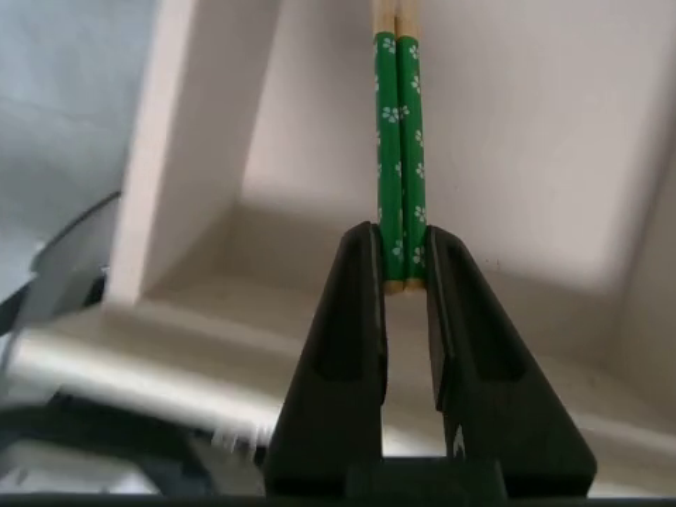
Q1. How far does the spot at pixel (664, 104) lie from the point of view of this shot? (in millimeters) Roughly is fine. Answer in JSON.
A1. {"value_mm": 342}

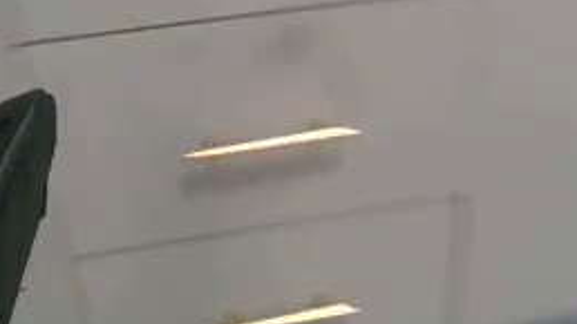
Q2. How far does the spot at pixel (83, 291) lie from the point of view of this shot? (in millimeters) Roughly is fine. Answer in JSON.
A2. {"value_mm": 734}

